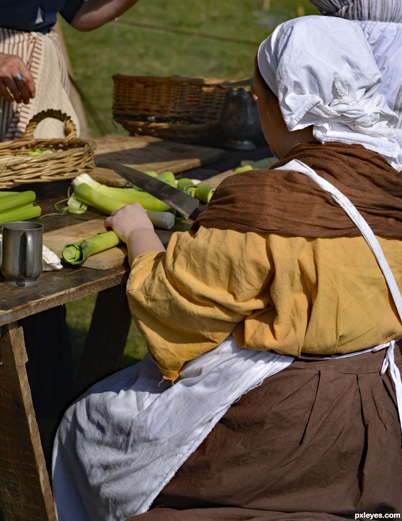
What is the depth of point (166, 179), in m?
2.793
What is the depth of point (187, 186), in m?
2.803
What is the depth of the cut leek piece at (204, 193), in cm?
271.7
